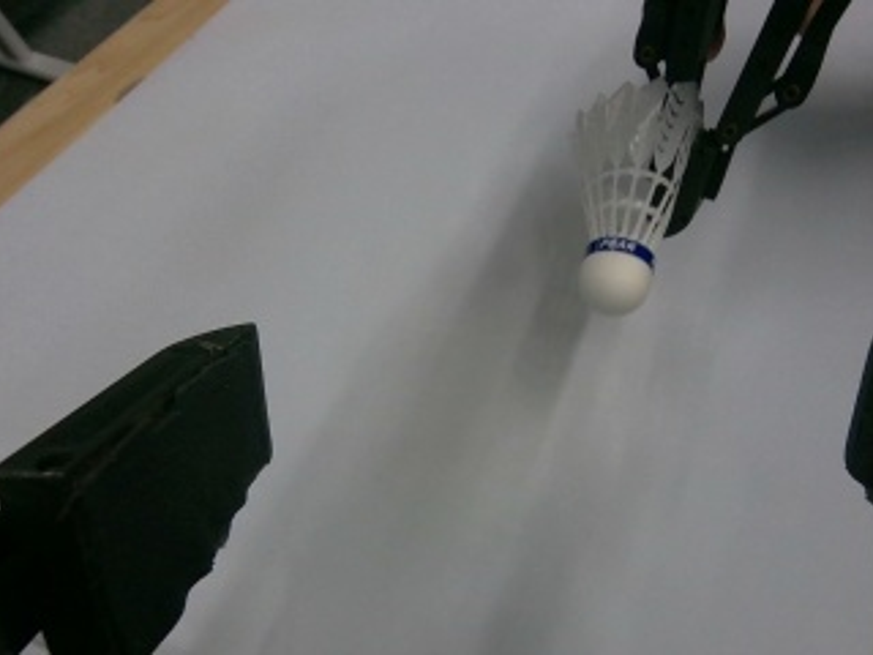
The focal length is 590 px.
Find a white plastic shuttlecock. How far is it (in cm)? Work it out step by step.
Location: (639, 124)
Opposite edges: (584, 294), (651, 84)
Span in pixels = sqrt((651 - 584)^2 + (294 - 84)^2) = 220 px
Physical span ≈ 8.1 cm
Depth = focal length * physical span / span in pixels = 590 * 8.1 / 220 = 21.7 cm
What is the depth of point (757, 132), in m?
0.365
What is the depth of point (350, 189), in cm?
35.2
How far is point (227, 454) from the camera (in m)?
0.076
